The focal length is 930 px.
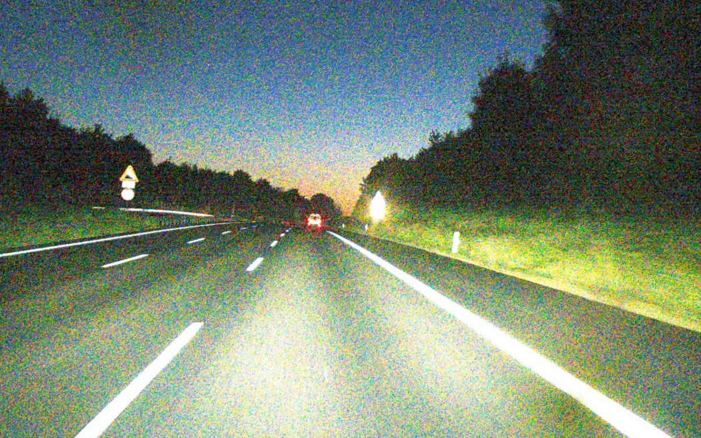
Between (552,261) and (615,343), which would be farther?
(552,261)

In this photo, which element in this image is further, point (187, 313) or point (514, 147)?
point (514, 147)

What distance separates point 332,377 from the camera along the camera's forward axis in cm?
860

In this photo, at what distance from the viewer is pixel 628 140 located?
28.2m

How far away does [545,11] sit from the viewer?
126 ft

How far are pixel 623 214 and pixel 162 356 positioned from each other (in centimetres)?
2049

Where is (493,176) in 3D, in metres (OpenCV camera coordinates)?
(7.62, -2.17, 49.66)

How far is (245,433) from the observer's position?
643 centimetres

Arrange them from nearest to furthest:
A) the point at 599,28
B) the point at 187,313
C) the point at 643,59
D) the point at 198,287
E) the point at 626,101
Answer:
the point at 187,313, the point at 198,287, the point at 643,59, the point at 626,101, the point at 599,28

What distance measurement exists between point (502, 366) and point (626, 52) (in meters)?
25.7

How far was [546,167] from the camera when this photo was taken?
37114 millimetres

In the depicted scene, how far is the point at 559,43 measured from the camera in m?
38.1

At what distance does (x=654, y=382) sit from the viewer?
28.2 ft

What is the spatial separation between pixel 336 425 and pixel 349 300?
31.5 ft

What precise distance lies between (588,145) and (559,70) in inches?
332

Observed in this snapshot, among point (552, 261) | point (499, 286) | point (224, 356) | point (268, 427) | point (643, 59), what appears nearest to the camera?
point (268, 427)

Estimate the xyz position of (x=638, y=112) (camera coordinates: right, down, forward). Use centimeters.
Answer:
(806, -285, 2621)

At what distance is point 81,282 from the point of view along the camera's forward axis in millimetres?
18820

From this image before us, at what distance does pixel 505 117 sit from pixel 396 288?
4179 centimetres

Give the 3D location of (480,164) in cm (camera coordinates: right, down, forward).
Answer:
(793, -317, 5694)

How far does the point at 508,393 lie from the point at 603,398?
786 millimetres

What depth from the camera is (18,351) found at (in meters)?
9.74

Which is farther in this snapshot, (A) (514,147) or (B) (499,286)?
(A) (514,147)
